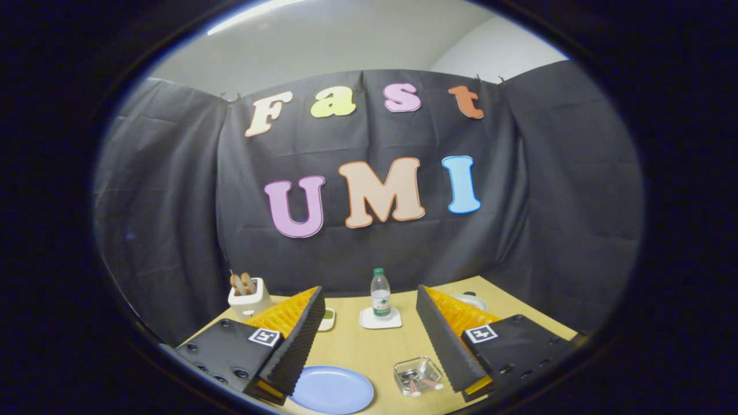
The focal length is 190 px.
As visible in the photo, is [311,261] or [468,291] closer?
[468,291]

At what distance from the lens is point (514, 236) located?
750 mm

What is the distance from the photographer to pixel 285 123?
76.7cm

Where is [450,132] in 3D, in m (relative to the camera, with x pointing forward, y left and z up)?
(0.764, -0.369, 0.451)

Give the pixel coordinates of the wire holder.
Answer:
[417, 377]

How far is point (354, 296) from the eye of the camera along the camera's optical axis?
791mm

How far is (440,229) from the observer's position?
79.1cm

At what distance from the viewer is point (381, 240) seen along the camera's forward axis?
2.600 ft

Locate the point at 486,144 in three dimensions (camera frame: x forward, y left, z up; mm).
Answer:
(759, -571, 406)

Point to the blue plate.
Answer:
(331, 390)

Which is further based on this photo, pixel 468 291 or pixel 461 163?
pixel 461 163

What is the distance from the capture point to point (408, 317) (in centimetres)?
54.5

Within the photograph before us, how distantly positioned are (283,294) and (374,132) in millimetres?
995

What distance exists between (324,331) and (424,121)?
105.1cm

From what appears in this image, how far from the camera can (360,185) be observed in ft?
2.565

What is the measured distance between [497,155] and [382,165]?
58.2 centimetres

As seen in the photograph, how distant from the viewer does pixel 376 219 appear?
78.9 cm

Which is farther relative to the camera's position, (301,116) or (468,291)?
(301,116)

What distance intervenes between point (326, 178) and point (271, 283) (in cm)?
65.6
